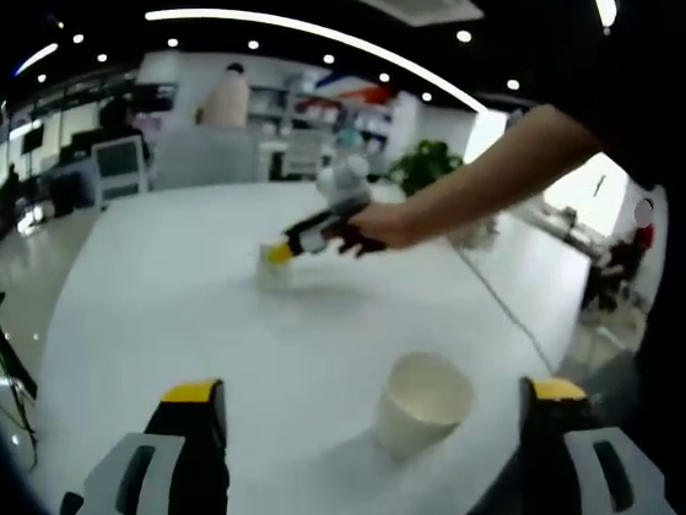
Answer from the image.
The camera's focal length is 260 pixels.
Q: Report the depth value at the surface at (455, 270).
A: 0.636 meters
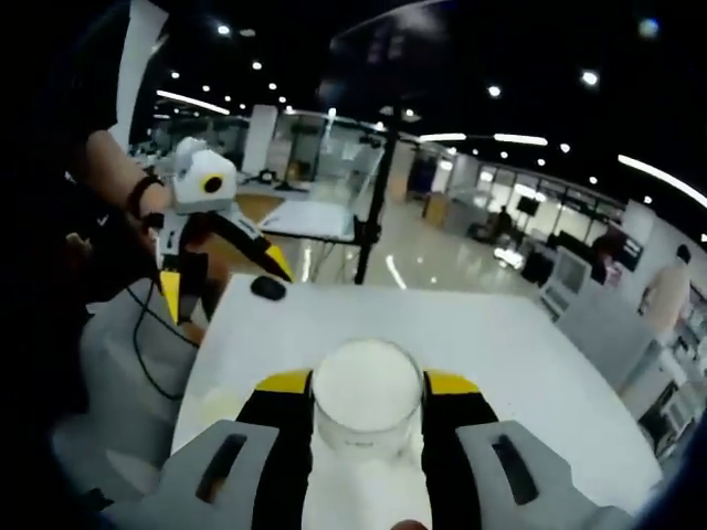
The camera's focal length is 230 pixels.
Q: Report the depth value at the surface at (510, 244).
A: 4.463 meters
